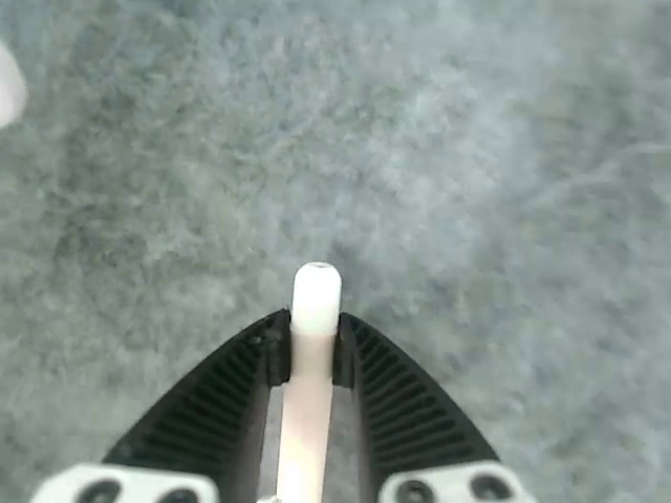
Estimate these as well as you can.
[request] How far back from the lens is the white pen at (x=312, y=362)?
Options: 0.081 metres | 0.121 metres | 0.054 metres | 0.036 metres
[reply] 0.121 metres
[request] Could you estimate how much farther the spot at pixel (x=587, y=400) is from the camera than the spot at pixel (x=204, y=89)?
Options: 0.109 metres | 0.045 metres | 0.070 metres | 0.029 metres
[reply] 0.029 metres
[request] From this vantage point, how far off is the spot at pixel (x=586, y=438)?
Options: 0.146 metres | 0.070 metres
[reply] 0.146 metres
